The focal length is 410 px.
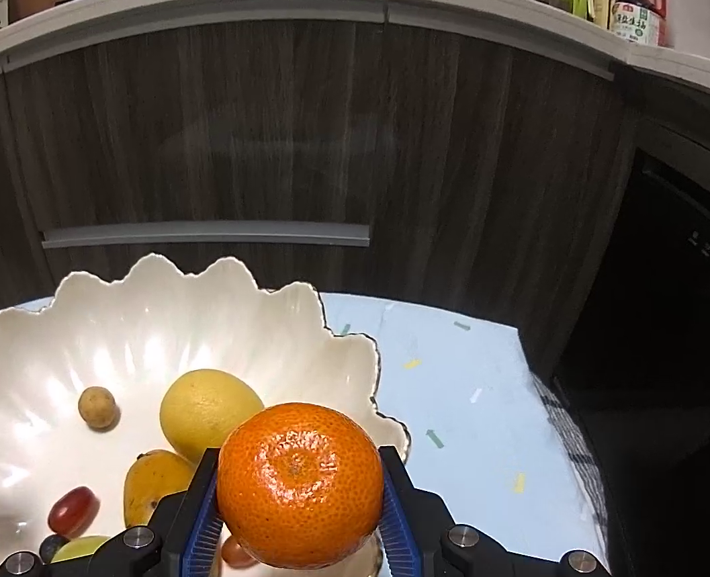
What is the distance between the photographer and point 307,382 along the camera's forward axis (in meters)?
0.237

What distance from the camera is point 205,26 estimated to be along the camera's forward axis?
449 mm

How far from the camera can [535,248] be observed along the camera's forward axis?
0.655 meters

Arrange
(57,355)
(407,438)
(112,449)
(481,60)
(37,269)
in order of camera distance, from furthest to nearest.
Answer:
(37,269)
(481,60)
(57,355)
(112,449)
(407,438)

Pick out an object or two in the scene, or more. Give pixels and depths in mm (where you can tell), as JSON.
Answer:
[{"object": "red grape", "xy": [73, 507], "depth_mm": 157}, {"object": "cloth-covered table", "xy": [481, 424], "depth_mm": 259}, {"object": "dark appliance", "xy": [696, 389]}]

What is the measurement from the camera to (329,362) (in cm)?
23.2

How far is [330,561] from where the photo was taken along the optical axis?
8.2cm

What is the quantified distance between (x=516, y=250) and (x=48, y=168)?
78.3cm

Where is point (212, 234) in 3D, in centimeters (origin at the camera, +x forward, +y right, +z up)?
(61.5, -21.8, 8.8)

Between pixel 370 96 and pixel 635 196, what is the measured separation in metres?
0.417

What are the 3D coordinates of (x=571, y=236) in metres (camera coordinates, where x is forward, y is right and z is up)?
(0.641, 0.373, 0.099)

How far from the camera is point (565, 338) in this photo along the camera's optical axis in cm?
71.7

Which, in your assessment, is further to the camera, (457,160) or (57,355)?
(457,160)

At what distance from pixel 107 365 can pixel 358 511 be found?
0.244m

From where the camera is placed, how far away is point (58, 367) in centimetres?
23.3

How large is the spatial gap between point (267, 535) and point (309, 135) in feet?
1.785

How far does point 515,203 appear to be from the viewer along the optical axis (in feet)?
2.007

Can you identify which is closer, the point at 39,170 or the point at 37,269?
the point at 39,170
